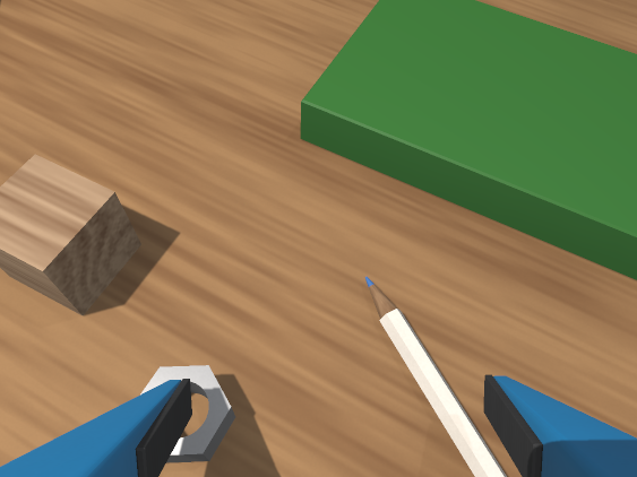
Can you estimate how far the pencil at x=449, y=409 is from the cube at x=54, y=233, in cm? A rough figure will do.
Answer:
about 13 cm
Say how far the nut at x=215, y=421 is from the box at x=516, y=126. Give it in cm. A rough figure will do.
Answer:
about 16 cm
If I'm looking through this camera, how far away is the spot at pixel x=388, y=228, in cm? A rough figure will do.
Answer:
about 20 cm
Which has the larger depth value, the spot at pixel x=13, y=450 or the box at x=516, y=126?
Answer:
the box at x=516, y=126
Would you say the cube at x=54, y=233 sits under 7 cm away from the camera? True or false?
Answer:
false
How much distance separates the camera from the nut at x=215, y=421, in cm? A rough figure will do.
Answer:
about 15 cm
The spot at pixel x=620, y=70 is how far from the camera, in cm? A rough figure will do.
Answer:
about 22 cm
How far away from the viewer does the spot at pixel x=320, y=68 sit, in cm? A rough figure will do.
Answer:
about 25 cm
